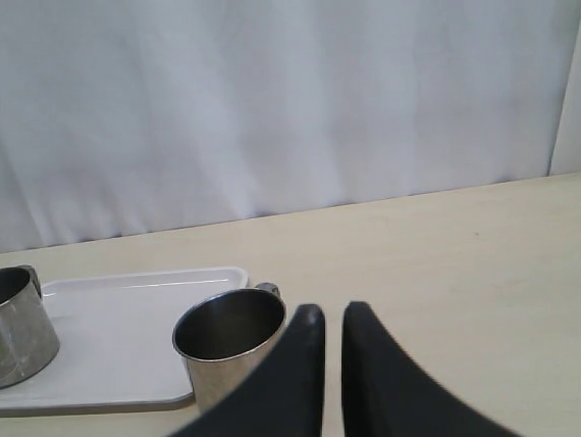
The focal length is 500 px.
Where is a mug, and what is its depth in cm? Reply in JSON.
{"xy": [23, 336], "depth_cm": 45.7}
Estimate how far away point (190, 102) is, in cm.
65.1
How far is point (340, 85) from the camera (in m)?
0.648
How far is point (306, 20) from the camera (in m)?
0.610
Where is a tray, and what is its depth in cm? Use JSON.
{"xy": [116, 362], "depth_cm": 47.2}
